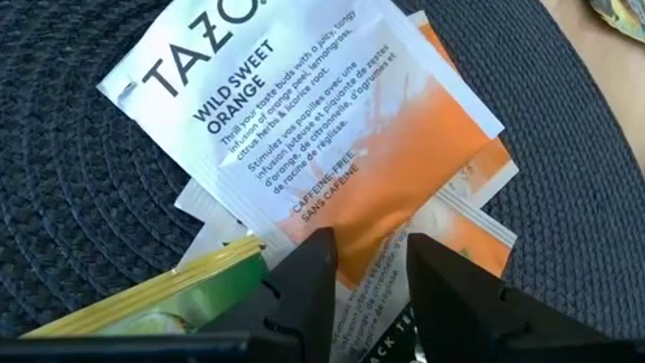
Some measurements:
The camera's distance to point (129, 266) comes out to 4 inches.
Point (381, 348) has a depth from the camera of 4 inches.
The estimated depth of point (402, 198) from the camera is 4 inches.
